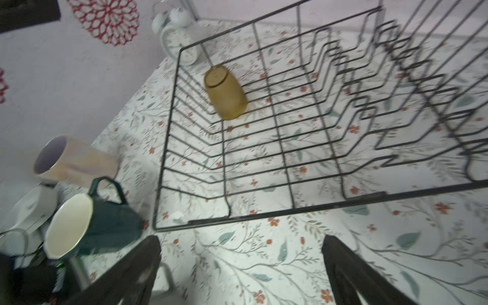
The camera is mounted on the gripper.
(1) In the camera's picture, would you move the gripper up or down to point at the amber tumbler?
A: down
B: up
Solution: B
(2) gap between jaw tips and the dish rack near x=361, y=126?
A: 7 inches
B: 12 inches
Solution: B
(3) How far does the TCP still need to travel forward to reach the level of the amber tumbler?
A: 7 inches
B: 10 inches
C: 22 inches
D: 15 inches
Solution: B
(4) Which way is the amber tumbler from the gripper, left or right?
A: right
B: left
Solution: B
